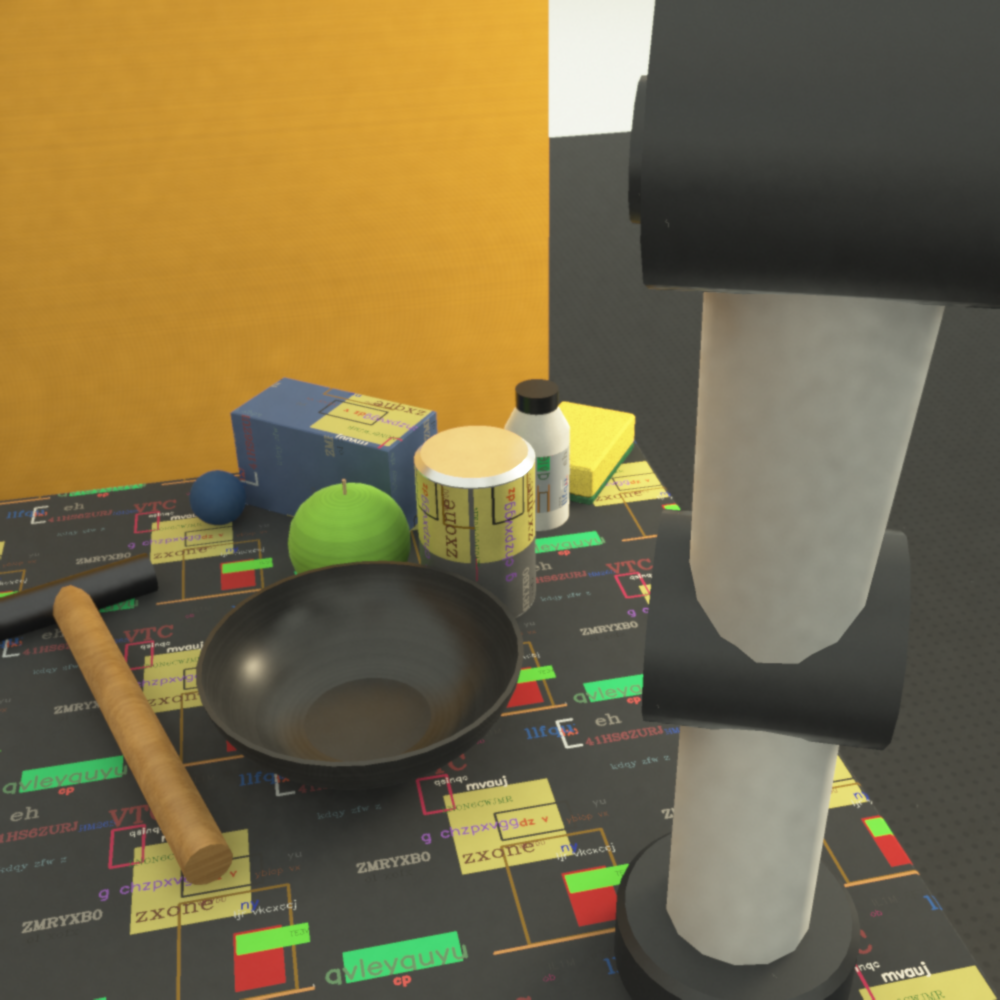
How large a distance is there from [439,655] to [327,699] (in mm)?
71

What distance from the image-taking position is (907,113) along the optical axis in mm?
243

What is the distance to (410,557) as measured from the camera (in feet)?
2.768

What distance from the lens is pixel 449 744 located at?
24.00 inches

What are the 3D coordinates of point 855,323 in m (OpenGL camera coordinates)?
(0.085, 0.042, -0.291)

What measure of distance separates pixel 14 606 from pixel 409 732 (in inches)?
10.68

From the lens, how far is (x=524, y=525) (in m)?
0.747

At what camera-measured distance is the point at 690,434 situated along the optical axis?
2.923 metres

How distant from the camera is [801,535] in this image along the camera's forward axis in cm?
36.1

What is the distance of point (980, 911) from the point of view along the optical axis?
170.6 cm

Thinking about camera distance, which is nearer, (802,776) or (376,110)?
(802,776)

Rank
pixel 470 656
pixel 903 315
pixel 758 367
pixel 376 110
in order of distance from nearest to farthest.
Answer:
pixel 903 315 < pixel 758 367 < pixel 470 656 < pixel 376 110

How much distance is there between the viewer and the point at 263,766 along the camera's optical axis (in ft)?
2.028

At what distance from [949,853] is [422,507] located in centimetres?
137.1

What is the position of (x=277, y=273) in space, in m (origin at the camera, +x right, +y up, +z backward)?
(-0.217, 0.221, -1.188)

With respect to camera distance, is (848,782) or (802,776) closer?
(802,776)

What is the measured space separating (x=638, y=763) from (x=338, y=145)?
0.706 meters
